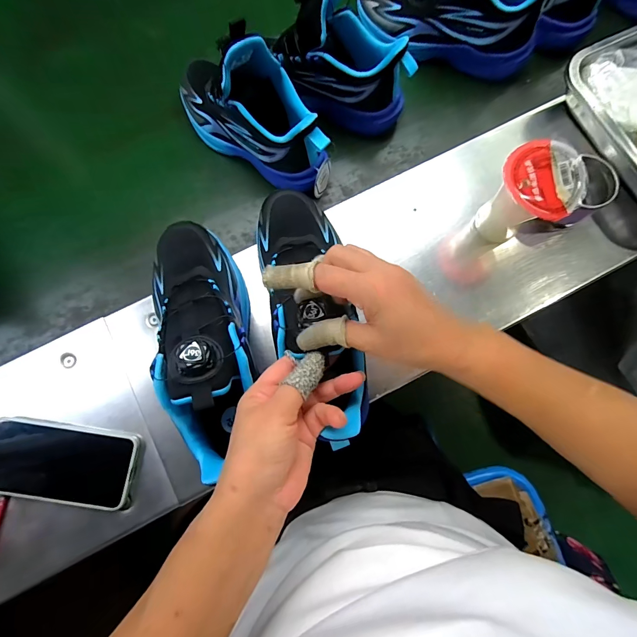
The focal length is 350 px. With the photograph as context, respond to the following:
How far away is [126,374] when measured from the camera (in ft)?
1.317

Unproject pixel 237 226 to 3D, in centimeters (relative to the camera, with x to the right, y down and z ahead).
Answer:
(-11.0, -12.4, 47.0)

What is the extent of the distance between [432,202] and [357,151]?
5.37 inches

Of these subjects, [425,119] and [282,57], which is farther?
[425,119]

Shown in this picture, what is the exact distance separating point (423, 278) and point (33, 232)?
51.0 cm

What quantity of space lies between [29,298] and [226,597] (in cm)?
43.8

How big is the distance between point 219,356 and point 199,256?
0.130 m

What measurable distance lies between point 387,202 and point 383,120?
115 millimetres

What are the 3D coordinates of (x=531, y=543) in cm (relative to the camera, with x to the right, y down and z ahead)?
(29.7, 31.5, 48.7)

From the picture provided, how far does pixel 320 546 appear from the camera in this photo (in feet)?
0.964

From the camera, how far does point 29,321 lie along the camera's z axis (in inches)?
17.26

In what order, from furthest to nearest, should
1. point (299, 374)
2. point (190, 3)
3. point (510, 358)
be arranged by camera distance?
point (190, 3), point (299, 374), point (510, 358)

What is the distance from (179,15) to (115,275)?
0.479 metres

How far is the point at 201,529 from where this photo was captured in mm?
208

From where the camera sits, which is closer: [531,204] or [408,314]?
[408,314]

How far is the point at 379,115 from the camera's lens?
1.530 ft

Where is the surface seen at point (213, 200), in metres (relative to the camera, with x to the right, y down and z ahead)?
(-0.149, -0.167, 0.492)

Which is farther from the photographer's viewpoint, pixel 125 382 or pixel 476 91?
pixel 476 91

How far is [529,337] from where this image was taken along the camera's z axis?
1020 millimetres

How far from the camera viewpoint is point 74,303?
440 millimetres

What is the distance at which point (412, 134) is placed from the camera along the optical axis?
1.617 ft

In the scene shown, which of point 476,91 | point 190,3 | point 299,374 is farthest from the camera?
point 190,3

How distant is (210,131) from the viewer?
18.19 inches
